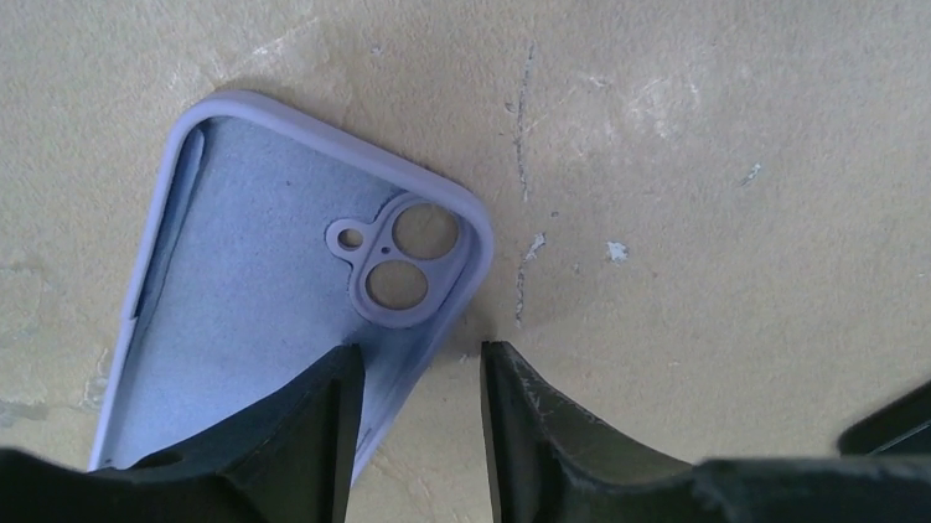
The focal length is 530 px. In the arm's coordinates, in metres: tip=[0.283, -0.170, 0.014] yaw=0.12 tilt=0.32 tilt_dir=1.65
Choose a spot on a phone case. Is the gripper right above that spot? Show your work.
Phone case: at (248, 298)
Going straight down, the gripper lands at: (424, 344)
Offset right in the picture ≈ -0.046 m
Offset up in the picture ≈ 0.017 m
Picture right, in the arm's axes = (cos(yaw), sin(yaw)) = (cos(0.12), sin(0.12)) = (0.993, 0.120)
Picture up, in the arm's axes = (-sin(yaw), cos(yaw)) = (-0.120, 0.993)
Move = offset right · picture right + offset up · picture up = -0.046 · (0.993, 0.120) + 0.017 · (-0.120, 0.993) = (-0.048, 0.011) m
Target = tip + move = (0.283, -0.170) + (-0.048, 0.011) = (0.235, -0.159) m
Distance to move = √((-0.048)² + 0.011²) = 0.049 m
Lined up (within 0.02 m)? 0.049 ≥ 0.02, so no
